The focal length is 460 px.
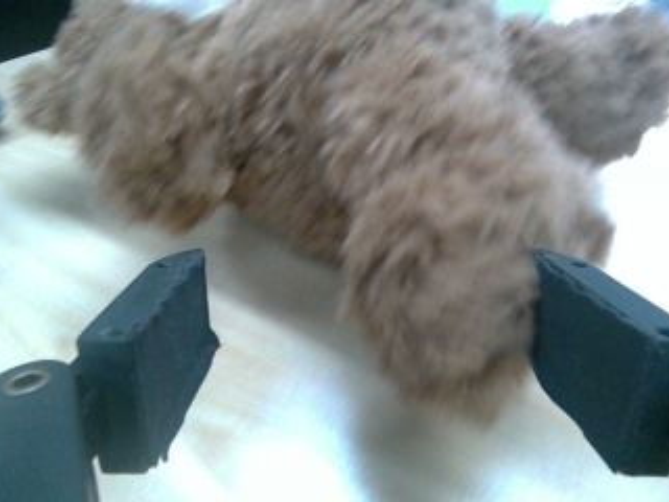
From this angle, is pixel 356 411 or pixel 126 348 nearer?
pixel 126 348

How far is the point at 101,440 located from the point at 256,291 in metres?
0.139

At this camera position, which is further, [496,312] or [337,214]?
[337,214]

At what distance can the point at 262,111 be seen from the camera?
16.7cm

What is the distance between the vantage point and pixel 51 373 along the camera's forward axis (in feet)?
0.202

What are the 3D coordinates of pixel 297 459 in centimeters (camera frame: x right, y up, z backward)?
(-1.2, -6.6, -14.4)

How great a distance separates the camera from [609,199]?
24.2cm

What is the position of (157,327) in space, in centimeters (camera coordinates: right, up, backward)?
(-2.8, -1.2, -7.1)

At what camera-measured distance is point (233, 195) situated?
7.57 inches

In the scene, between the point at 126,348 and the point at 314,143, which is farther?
the point at 314,143

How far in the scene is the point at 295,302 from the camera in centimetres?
19.7

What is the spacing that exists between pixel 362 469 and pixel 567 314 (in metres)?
0.088

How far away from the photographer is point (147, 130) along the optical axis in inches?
6.94

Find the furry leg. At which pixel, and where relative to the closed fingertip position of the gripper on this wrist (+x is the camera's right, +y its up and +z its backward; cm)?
[446,314], offset (1.6, -0.6, 2.1)

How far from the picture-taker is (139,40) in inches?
7.10

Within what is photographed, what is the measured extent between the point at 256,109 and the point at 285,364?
9.7cm

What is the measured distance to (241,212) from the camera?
251mm

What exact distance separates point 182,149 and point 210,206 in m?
0.025
